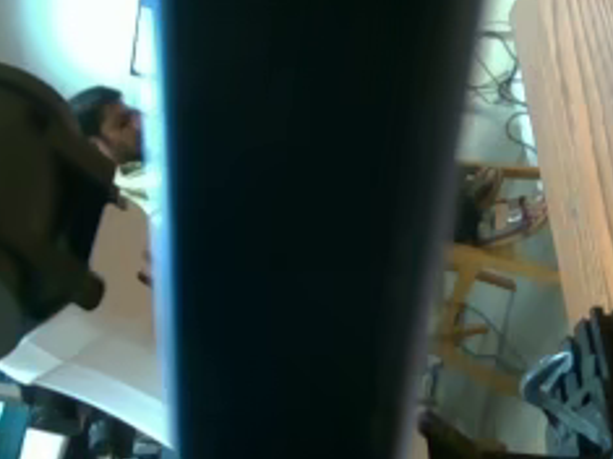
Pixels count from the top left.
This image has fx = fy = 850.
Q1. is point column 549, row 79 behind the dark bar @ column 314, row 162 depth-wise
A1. yes

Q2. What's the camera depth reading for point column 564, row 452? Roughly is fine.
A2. Close to 49 centimeters.

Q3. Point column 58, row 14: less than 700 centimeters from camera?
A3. yes

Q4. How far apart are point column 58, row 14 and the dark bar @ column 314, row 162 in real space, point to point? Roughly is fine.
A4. It comes to 425 centimeters.

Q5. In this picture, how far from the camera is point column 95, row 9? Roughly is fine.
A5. Approximately 396 centimeters.

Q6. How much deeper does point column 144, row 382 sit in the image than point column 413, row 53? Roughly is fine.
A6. 26 centimeters, approximately.

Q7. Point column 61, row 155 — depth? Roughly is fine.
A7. It's roughly 29 centimeters from the lens.

